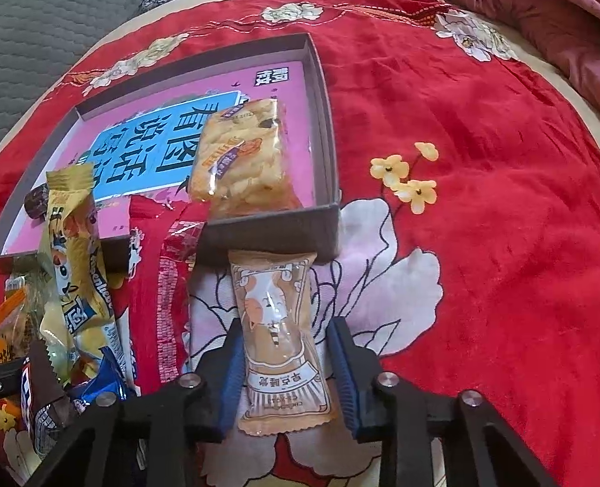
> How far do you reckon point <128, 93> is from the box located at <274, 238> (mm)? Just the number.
288
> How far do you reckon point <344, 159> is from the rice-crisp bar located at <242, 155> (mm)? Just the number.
66
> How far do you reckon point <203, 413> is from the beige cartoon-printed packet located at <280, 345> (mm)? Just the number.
43
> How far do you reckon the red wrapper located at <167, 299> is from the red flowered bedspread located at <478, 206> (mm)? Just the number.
153
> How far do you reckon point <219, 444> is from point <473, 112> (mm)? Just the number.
265
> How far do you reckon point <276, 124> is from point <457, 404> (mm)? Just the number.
144
